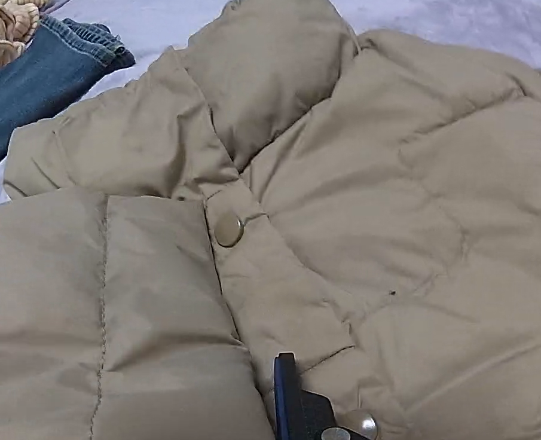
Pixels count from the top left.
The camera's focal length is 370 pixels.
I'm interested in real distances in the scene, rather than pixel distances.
distance from the point at (434, 117) to the point at (229, 169) is roughly 8.9 centimetres
distance from the point at (505, 270) to the point at (243, 247) is roughly 9.4 centimetres
distance from the point at (119, 292) to the point at (285, 282) is roughly 5.4 centimetres
The distance from the camera to the point at (505, 270) is 10.6 centimetres.
